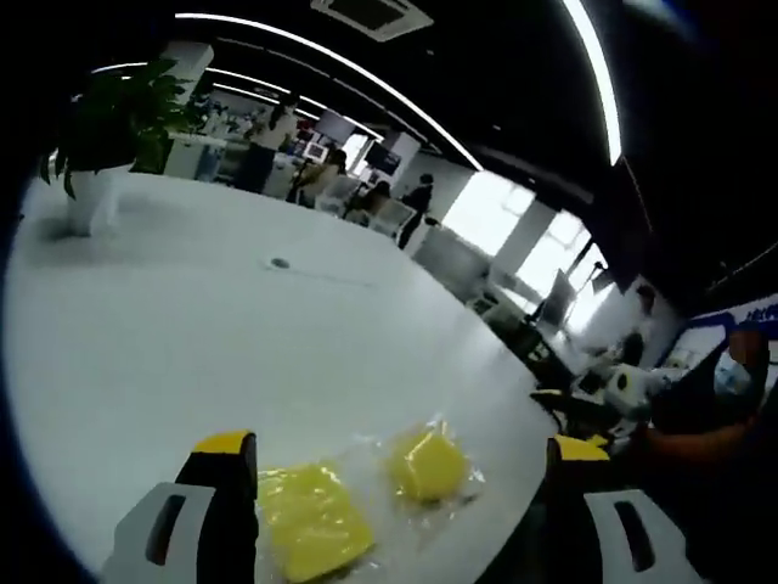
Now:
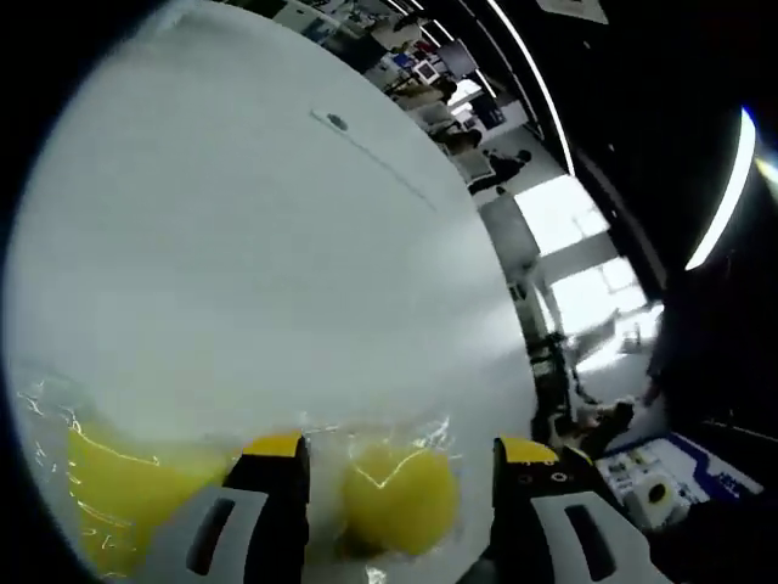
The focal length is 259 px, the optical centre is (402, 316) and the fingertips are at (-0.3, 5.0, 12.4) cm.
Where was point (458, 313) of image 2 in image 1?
[430, 353]
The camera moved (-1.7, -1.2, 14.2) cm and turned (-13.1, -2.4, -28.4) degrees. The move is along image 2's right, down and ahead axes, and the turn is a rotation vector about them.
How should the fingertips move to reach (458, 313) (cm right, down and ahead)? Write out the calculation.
In image 1: (430, 353)
Lens distortion: small
With the camera's turn undone = (430, 353) rotated by (13.1, 2.4, 28.4) degrees = (434, 307)
Parallax in x = 434 − 458 = -24 px
Pixels from centre = 434 − 402 = 32 px
Depth = (focal length × move right − pixels from centre × move ahead) ÷ parallax = (259 × (-1.7) − 32 × 14.2) ÷ (-24) = (-440.3 − 454.4) ÷ (-24) = -894.7 ÷ (-24) = 37.3 cm
Right of the camera ≈ 8.3 cm
Down from the camera ≈ -0.5 cm
Offset = (right, down, depth) − fingertips = (8.3, -0.5, 37.3) − (-0.3, 5.0, 12.4) = (8.6, -5.5, 24.9) cm
Would closing now pinch that exact spot? no
